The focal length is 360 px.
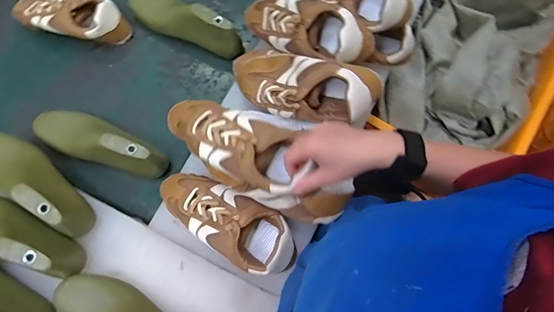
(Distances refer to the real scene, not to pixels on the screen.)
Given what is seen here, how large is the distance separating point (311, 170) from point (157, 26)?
47.2 cm

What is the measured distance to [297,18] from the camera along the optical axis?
55.2 cm

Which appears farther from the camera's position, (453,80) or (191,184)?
(453,80)

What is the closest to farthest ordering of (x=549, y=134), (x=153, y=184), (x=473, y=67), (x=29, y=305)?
1. (x=29, y=305)
2. (x=153, y=184)
3. (x=473, y=67)
4. (x=549, y=134)

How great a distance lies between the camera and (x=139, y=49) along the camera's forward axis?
0.727m

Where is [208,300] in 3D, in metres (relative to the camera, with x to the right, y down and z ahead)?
(-0.104, 0.219, 0.552)

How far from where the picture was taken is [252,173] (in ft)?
1.546

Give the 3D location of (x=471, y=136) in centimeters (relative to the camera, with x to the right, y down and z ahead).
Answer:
(39.8, -4.0, 74.2)

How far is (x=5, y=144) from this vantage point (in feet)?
1.917

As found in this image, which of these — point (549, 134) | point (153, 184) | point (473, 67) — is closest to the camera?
point (153, 184)

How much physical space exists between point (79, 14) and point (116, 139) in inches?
11.52

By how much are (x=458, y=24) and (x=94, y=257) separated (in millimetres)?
851

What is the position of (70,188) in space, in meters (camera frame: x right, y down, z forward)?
(-0.329, 0.051, 0.579)

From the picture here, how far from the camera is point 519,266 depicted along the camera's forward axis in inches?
7.75

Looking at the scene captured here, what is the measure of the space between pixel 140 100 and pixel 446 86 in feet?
1.986

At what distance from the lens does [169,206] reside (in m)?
0.560

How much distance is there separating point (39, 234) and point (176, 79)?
35.2 centimetres

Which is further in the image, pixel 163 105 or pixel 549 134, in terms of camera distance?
pixel 549 134

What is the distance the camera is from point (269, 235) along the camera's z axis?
569mm

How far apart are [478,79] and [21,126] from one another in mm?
866

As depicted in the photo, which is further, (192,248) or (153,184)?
(153,184)

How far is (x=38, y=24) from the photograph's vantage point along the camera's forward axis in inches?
27.06

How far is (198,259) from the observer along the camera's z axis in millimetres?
569
